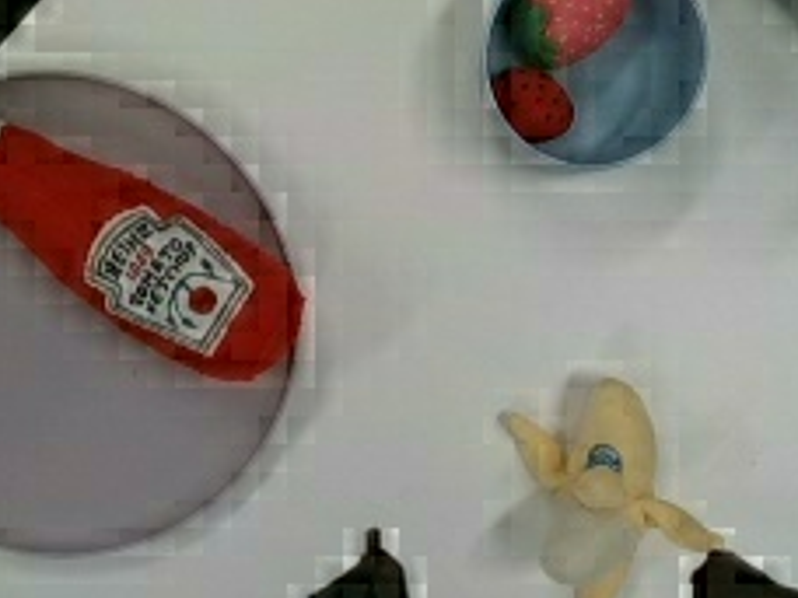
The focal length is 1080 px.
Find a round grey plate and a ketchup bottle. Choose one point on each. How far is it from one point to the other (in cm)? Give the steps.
Round grey plate: pixel (47, 438), depth ≈ 55.2 cm
Ketchup bottle: pixel (190, 288), depth ≈ 50.6 cm
Difference in the image plane ≈ 10.7 cm
Depth difference = 55.2 - 50.6 = 4.6 cm
Total distance = √(difference in the image plane² + depth difference²) = √(10.7² + 4.6²) = 11.6 cm
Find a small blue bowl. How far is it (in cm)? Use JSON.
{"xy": [652, 85], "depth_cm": 53.3}
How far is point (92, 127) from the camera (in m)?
0.558
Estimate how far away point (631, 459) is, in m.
0.548
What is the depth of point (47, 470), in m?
0.553
